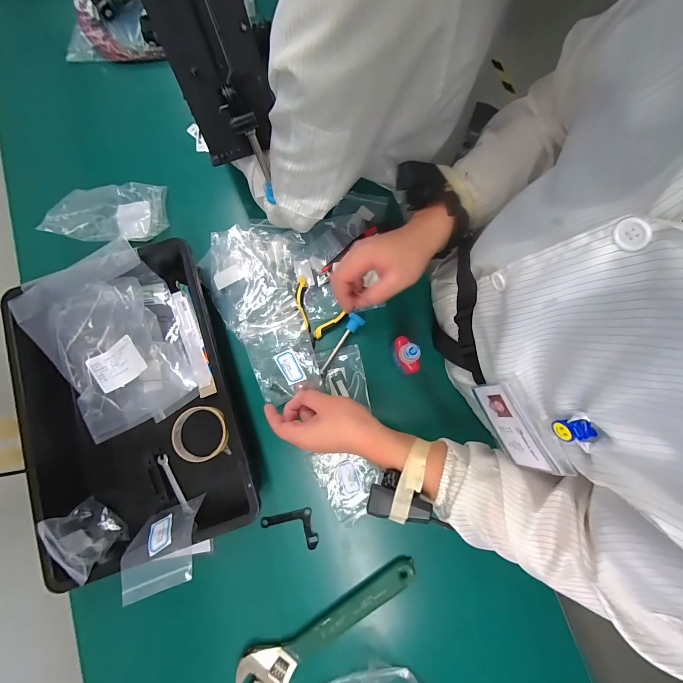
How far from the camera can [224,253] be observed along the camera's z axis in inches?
21.84

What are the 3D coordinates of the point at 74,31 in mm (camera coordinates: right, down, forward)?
(-529, -615, 612)

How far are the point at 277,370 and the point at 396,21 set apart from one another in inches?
15.57

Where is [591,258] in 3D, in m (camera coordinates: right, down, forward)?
(0.170, -0.057, 0.210)

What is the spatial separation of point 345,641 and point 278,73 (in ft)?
2.407

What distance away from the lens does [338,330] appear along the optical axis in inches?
20.81

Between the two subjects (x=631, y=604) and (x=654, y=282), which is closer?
(x=654, y=282)

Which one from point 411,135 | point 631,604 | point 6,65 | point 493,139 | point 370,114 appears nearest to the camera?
point 631,604

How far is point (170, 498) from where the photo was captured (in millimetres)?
483

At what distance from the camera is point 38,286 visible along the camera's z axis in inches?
18.44

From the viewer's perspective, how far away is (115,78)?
2.081ft

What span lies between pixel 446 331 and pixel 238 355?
14.29 inches

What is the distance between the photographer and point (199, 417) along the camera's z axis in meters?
0.524

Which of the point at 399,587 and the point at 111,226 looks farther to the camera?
the point at 111,226

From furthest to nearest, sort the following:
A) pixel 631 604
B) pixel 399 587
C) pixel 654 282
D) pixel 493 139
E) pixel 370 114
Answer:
pixel 399 587
pixel 493 139
pixel 370 114
pixel 631 604
pixel 654 282

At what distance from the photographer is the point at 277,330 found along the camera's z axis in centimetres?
45.1

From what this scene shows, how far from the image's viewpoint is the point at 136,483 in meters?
0.569

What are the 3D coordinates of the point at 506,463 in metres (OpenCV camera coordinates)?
(0.190, 0.140, 0.355)

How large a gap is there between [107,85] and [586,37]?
84.3cm

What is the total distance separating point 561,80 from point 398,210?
284 millimetres

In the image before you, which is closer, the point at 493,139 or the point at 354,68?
the point at 354,68

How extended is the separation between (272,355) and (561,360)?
0.342m

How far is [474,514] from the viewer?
32.8 cm
